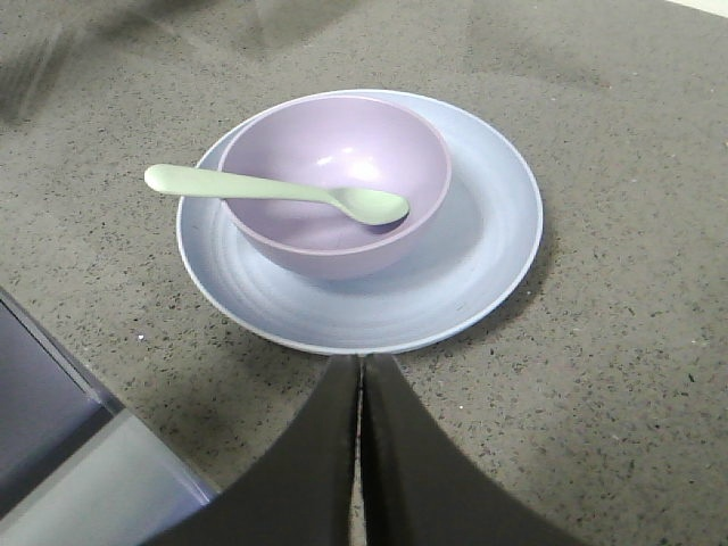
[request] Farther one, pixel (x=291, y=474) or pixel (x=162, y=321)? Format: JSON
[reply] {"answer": "pixel (x=162, y=321)"}
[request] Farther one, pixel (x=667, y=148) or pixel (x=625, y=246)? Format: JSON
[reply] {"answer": "pixel (x=667, y=148)"}
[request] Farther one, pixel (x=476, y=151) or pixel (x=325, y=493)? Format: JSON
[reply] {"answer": "pixel (x=476, y=151)"}
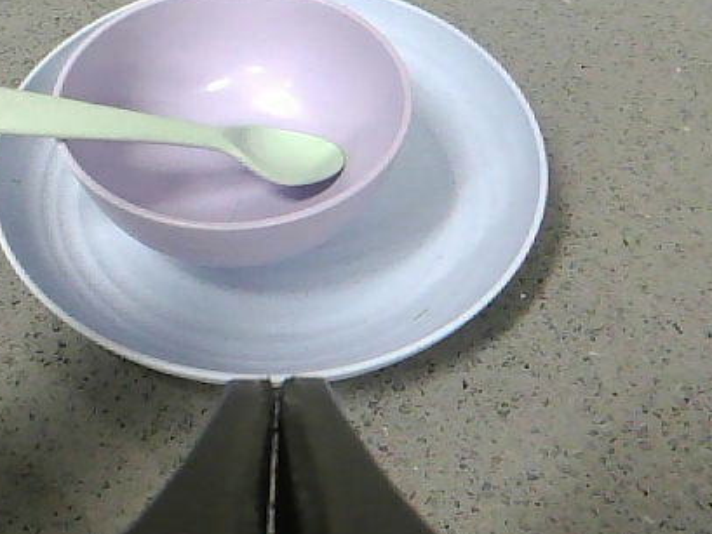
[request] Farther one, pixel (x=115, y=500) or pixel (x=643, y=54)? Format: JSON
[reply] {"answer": "pixel (x=643, y=54)"}
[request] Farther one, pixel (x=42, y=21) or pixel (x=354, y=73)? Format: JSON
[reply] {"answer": "pixel (x=42, y=21)"}
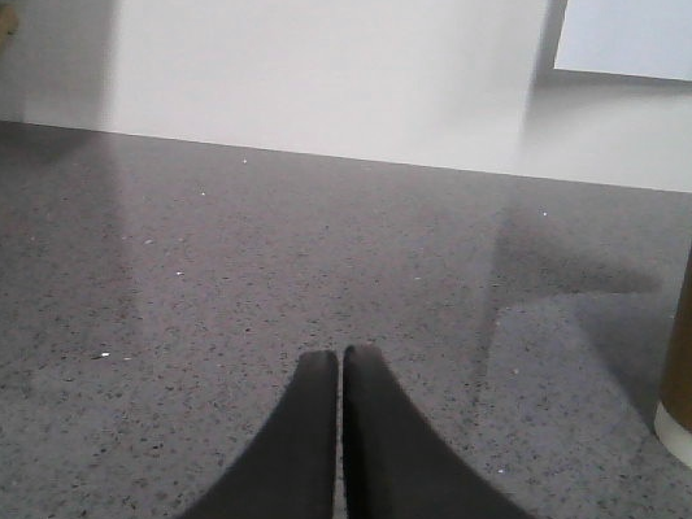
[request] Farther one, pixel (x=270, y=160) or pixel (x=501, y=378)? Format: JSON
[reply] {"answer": "pixel (x=270, y=160)"}
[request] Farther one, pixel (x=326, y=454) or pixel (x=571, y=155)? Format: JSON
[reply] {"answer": "pixel (x=571, y=155)"}
